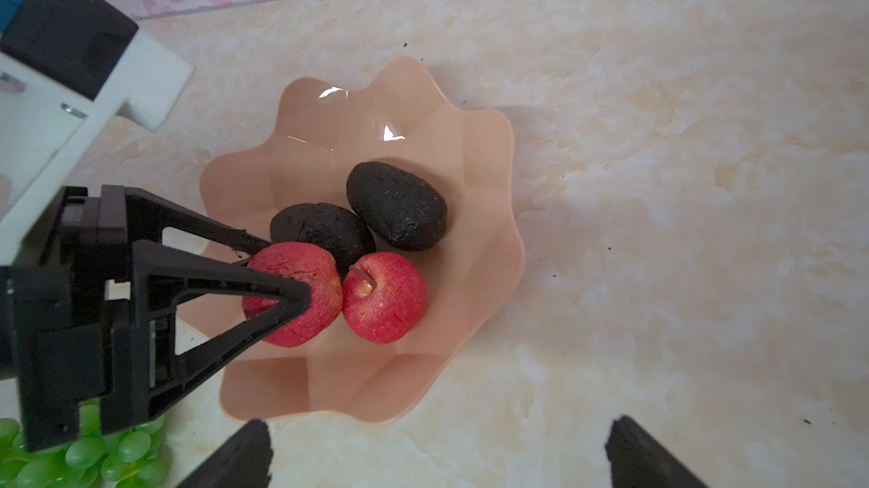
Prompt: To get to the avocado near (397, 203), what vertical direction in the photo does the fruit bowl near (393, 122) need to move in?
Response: down

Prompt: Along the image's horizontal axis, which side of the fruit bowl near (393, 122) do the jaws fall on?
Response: right

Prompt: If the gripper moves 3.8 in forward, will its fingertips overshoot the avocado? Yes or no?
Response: no

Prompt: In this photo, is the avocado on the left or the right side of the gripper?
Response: left

